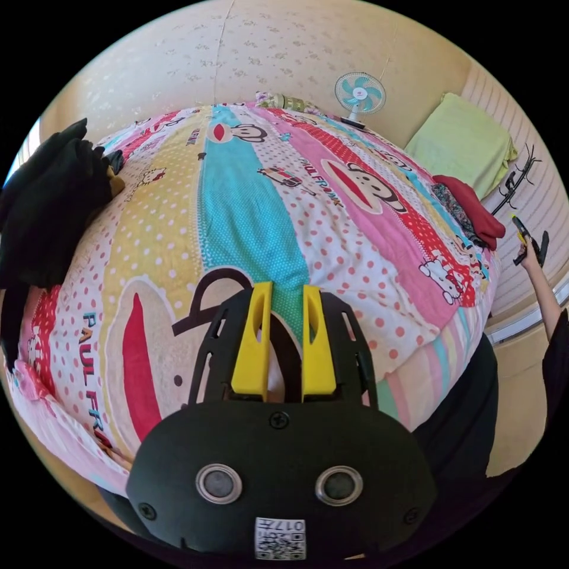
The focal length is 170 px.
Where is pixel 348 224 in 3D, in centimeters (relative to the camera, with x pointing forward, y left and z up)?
(26.4, -10.4, 11.4)

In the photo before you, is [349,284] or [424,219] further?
[424,219]

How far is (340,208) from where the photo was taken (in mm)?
282

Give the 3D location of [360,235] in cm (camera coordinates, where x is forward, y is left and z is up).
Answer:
(25.6, -12.1, 9.4)

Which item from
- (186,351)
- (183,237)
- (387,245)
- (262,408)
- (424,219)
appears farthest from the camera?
(424,219)

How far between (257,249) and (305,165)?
32.0 centimetres

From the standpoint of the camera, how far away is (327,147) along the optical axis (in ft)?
1.495

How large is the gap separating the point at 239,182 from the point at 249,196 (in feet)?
0.163

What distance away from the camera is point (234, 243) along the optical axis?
0.187 metres

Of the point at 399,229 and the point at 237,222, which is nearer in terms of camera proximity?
the point at 237,222

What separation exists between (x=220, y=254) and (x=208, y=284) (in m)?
0.039

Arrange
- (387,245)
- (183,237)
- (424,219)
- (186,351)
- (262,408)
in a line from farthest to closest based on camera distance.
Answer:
(424,219) → (387,245) → (183,237) → (186,351) → (262,408)

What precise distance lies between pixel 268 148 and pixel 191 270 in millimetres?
422

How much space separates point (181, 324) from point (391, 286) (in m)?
0.262

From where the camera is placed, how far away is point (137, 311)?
13.0 centimetres

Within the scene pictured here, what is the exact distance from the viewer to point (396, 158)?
2.225 feet

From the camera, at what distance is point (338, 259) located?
0.219 meters

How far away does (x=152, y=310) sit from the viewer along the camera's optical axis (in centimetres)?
13.5

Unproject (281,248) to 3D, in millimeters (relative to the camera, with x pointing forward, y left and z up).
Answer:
(201, 8, 53)

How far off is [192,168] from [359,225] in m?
0.348

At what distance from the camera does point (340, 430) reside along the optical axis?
0.042 meters

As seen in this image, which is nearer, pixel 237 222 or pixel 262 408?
pixel 262 408

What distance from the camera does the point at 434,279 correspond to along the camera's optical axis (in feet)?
0.781
